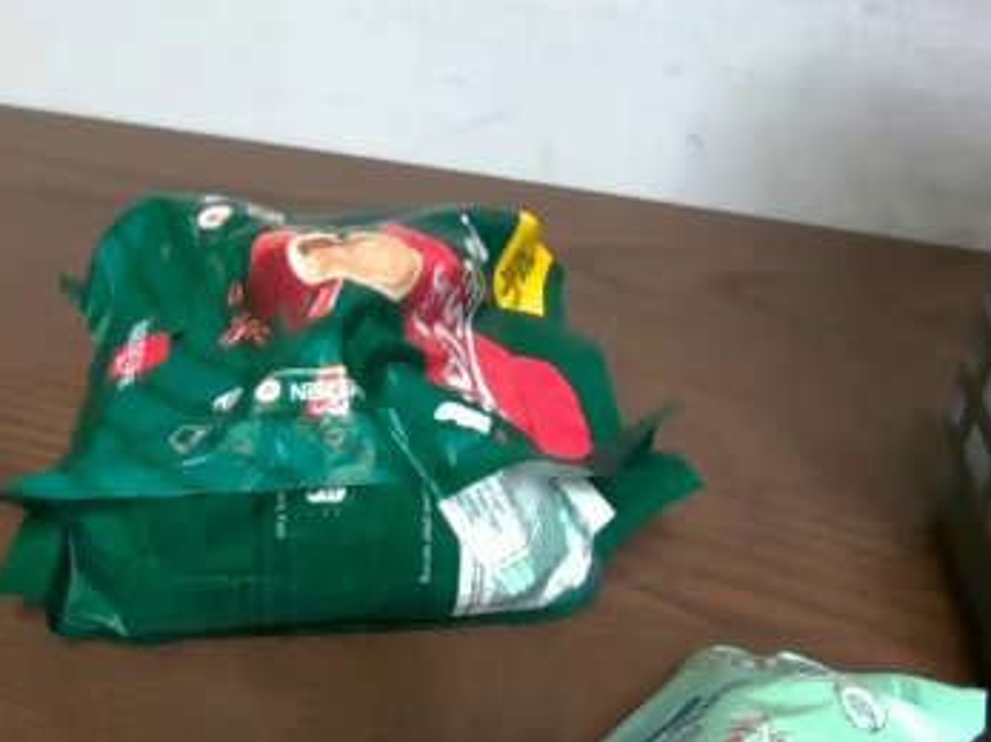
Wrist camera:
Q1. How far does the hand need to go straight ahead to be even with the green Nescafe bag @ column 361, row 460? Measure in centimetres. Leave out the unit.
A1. 16.6

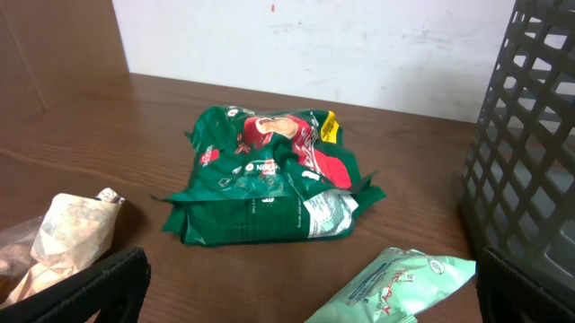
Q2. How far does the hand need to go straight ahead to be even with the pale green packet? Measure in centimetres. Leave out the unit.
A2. 8.4

